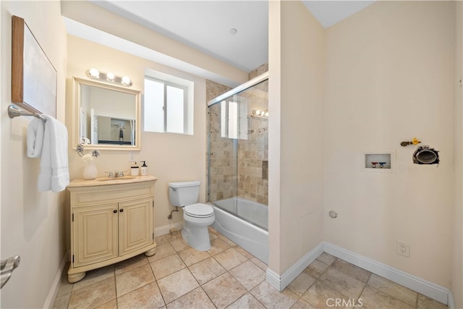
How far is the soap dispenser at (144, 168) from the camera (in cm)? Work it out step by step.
Edge pixels: (144, 160), (144, 175)
Actual span ≈ 18.5 cm
Span in pixels = 175 − 160 = 15 px
Focal length ≈ 170 px
Depth = focal length × actual span / span in pixels = 170 × 18.5 / 15 = 209.7 cm
